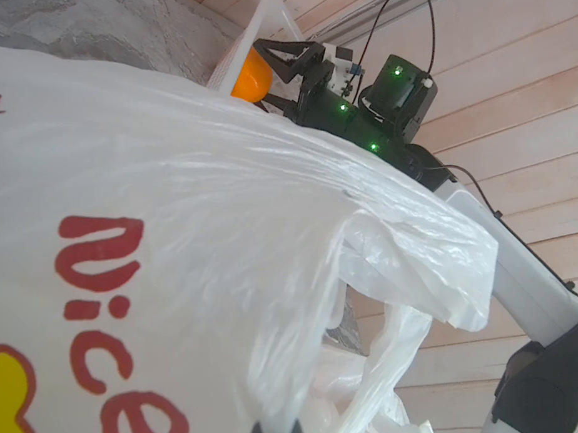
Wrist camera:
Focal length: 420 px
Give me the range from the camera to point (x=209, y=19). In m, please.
The depth is 0.595 m.
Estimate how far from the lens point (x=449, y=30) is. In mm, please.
About 727 mm.
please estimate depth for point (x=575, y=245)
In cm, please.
Approximately 67.9 cm.
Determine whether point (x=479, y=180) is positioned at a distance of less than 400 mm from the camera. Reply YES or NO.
NO.
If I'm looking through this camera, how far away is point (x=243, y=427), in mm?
106 mm or so.
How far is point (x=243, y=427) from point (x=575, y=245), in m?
That's roughly 0.739 m.
